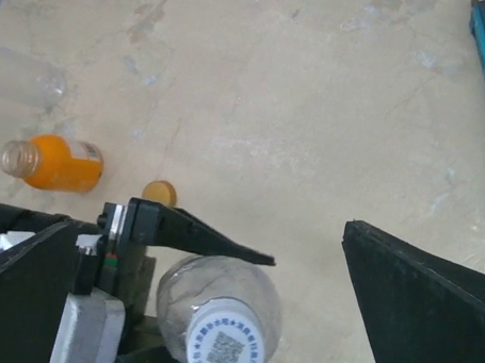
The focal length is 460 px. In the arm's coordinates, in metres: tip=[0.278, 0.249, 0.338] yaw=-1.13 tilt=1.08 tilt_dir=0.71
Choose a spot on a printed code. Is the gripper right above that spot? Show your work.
Printed code: pixel (226, 351)
Going straight down, the gripper lands at: (366, 247)
Error right in the picture ≈ -0.012 m
Error up in the picture ≈ -0.041 m
Picture right, in the arm's axes = (cos(yaw), sin(yaw)) = (cos(-1.13), sin(-1.13)) = (0.427, -0.904)
Picture up, in the arm's axes = (-sin(yaw), cos(yaw)) = (0.904, 0.427)
Move = error right * picture right + error up * picture up = -0.012 * (0.427, -0.904) + (-0.041) * (0.904, 0.427) = (-0.042, -0.007) m
Target = tip + move = (0.278, 0.249) + (-0.042, -0.007) = (0.236, 0.242) m
Distance to move = sqrt((-0.042)^2 + (-0.007)^2) = 0.043 m
Lined up (within 0.02 m)? 0.043 >= 0.02, so no
